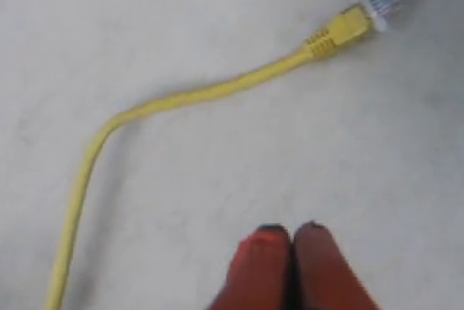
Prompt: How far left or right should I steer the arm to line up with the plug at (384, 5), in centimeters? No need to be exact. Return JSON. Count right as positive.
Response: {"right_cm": 3}

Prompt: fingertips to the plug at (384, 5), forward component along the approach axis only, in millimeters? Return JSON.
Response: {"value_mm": 129}

